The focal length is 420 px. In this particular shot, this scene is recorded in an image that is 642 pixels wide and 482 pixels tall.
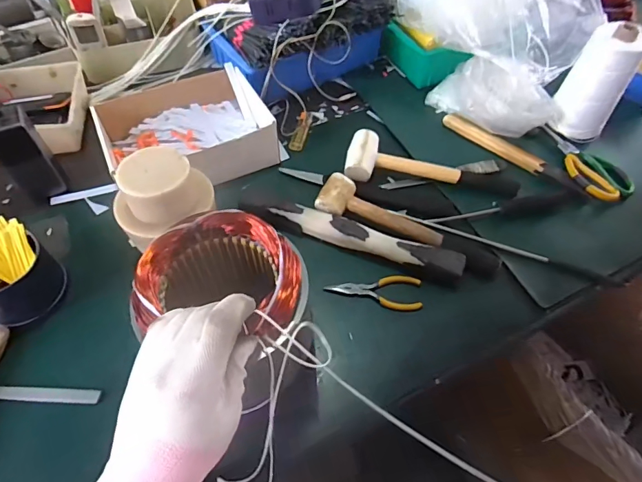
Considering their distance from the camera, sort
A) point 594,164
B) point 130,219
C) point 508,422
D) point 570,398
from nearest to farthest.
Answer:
point 130,219 < point 594,164 < point 570,398 < point 508,422

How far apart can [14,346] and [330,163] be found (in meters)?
0.494

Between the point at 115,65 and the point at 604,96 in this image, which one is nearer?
the point at 604,96

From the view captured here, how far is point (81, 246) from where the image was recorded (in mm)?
603

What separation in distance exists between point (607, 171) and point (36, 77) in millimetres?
982

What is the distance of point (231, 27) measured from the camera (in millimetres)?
753

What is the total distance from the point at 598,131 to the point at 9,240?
915 mm

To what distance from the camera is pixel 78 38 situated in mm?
731

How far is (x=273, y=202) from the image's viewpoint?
0.593 meters

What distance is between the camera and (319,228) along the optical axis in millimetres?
581

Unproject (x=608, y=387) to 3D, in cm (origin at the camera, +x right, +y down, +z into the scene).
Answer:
(76.9, 39.2, 113.0)

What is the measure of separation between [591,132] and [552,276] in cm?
33.5

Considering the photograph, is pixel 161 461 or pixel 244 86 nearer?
pixel 161 461

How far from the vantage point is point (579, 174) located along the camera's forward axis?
64.8cm

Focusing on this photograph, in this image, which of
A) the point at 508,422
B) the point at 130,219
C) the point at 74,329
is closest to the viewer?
the point at 130,219

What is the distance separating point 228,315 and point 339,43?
0.584 metres

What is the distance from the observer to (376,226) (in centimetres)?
59.5

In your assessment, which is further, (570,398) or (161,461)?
(570,398)

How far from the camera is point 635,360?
1.005m

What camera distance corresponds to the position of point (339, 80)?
0.837 m

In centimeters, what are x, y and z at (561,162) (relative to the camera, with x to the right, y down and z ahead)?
(38.9, -12.6, 68.2)

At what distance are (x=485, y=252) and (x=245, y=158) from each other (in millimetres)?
366

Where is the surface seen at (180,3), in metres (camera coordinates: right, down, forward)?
(-0.276, -0.467, 0.829)
